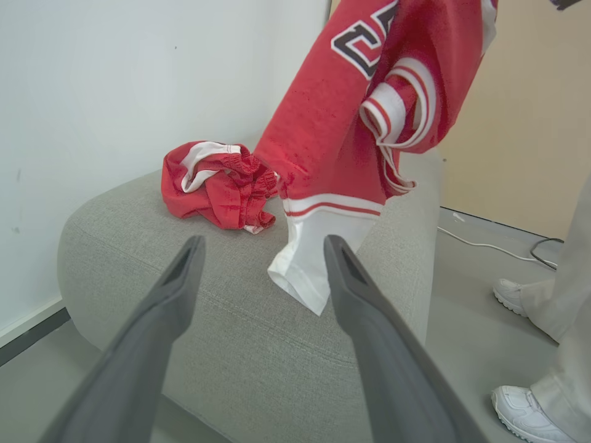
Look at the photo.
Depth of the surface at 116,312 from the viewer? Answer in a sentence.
The depth at the surface at 116,312 is 385 mm.
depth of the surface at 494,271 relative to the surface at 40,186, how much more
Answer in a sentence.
In this image, the surface at 494,271 is behind the surface at 40,186 by roughly 657 mm.
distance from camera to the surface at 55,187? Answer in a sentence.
The estimated depth of the surface at 55,187 from the camera is 503 mm.
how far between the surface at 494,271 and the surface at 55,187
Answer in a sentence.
Measured point to point, the surface at 494,271 and the surface at 55,187 are 1357 mm apart.
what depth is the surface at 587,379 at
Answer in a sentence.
The surface at 587,379 sits 542 mm from the camera.
